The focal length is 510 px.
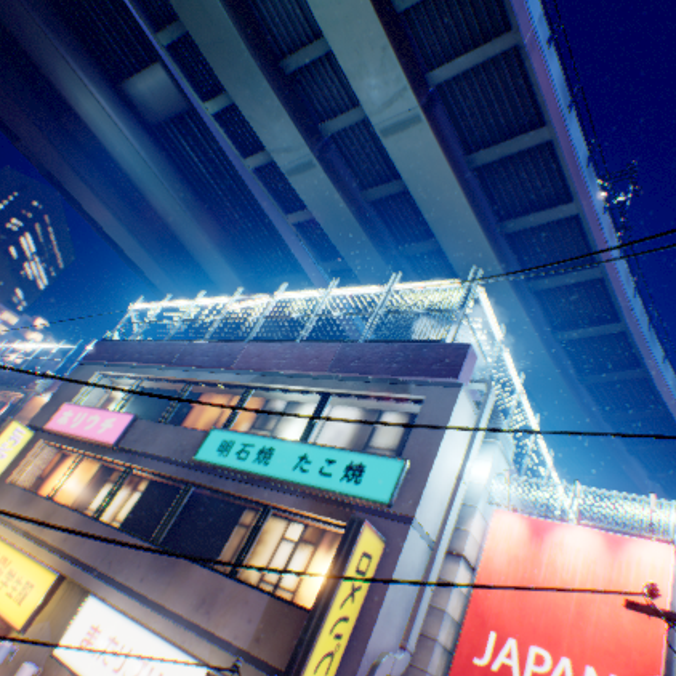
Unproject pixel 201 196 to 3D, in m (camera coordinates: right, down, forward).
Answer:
(-8.44, -8.68, 32.04)

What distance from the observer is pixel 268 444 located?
1178 centimetres

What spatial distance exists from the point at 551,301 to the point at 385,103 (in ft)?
41.3

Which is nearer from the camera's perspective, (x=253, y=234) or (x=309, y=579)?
(x=309, y=579)

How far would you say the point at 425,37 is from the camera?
1840 centimetres

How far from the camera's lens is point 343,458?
10.4 metres

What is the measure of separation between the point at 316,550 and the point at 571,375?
861 inches

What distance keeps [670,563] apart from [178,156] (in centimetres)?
3007

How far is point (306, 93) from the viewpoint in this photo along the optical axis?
72.4 ft

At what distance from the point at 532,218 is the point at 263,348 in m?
13.5

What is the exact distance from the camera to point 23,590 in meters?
12.7

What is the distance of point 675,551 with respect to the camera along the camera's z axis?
808 centimetres

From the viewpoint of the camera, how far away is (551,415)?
29.3m

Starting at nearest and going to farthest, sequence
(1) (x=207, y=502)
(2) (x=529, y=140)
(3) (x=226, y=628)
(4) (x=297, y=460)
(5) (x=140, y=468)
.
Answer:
(3) (x=226, y=628)
(4) (x=297, y=460)
(1) (x=207, y=502)
(5) (x=140, y=468)
(2) (x=529, y=140)

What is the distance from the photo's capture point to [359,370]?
477 inches

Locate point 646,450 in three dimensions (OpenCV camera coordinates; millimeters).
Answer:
(18368, 6773, 30249)

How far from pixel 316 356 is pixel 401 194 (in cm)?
1308

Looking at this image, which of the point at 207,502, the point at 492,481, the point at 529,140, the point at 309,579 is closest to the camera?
the point at 309,579

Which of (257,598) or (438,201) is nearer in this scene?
(257,598)

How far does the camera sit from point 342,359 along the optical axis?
12.7m

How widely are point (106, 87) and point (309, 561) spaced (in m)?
27.3

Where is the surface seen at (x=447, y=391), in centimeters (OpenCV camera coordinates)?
(225, 112, 1045)
